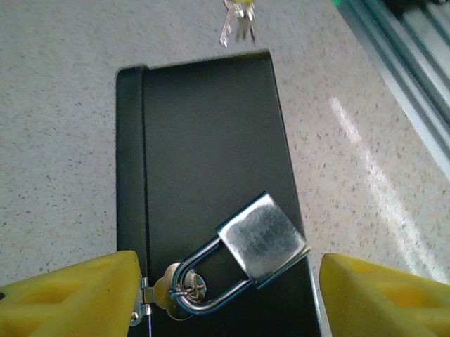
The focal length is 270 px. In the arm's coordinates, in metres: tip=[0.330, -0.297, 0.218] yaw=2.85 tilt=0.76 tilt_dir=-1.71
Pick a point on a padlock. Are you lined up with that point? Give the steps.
Padlock: pixel (264, 239)
Where the gripper would land if lowered straight down: (233, 266)
Error right in the picture ≈ 0.012 m
Error up in the picture ≈ 0.011 m
Picture right, in the arm's axes = (cos(yaw), sin(yaw)) = (cos(2.85), sin(2.85)) = (-0.958, 0.287)
Picture up, in the arm's axes = (-sin(yaw), cos(yaw)) = (-0.287, -0.958)
Move = error right × picture right + error up × picture up = 0.012 × (-0.958, 0.287) + 0.011 × (-0.287, -0.958) = (-0.015, -0.007) m
New position = tip + move = (0.330, -0.297) + (-0.015, -0.007) = (0.315, -0.304) m
Length of the move = √((-0.015)² + (-0.007)²) = 0.017 m
Lined up (within 0.02 m)? 0.017 < 0.02, so yes
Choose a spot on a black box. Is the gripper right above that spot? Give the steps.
Black box: pixel (211, 140)
Where the gripper would land if lowered straight down: (233, 266)
Error right in the picture ≈ -0.013 m
Error up in the picture ≈ 0.058 m
Picture right, in the arm's axes = (cos(yaw), sin(yaw)) = (cos(2.85), sin(2.85)) = (-0.958, 0.287)
Picture up, in the arm's axes = (-sin(yaw), cos(yaw)) = (-0.287, -0.958)
Move = error right × picture right + error up × picture up = -0.013 × (-0.958, 0.287) + 0.058 × (-0.287, -0.958) = (-0.004, -0.059) m
New position = tip + move = (0.330, -0.297) + (-0.004, -0.059) = (0.326, -0.356) m
Length of the move = √((-0.004)² + (-0.059)²) = 0.059 m
Lined up (within 0.02 m)? 0.059 ≥ 0.02, so no
